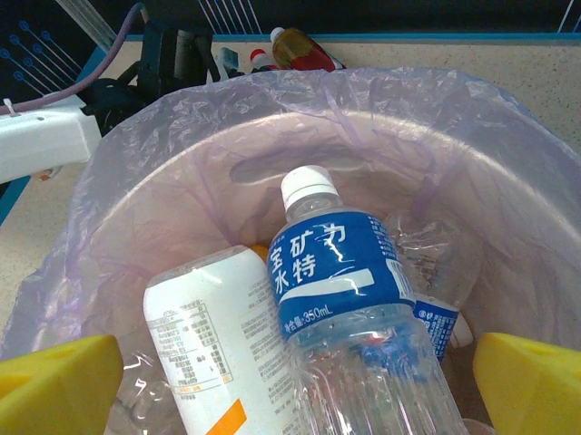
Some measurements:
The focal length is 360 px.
If a robot asked for the item further right, in the camera's view, chose wrongly, which did it take, the white cap at (303, 181) or the white plastic bottle at (209, 308)? Answer: the white plastic bottle
Looking from the bottom of the picture upward, is the white cap at (303, 181) seen earlier than the white plastic bottle at (209, 308)? Answer: no
The gripper is over the white cap at (303, 181) and must go to the white plastic bottle at (209, 308). Which way across the image should it move, left or right? Answer: left
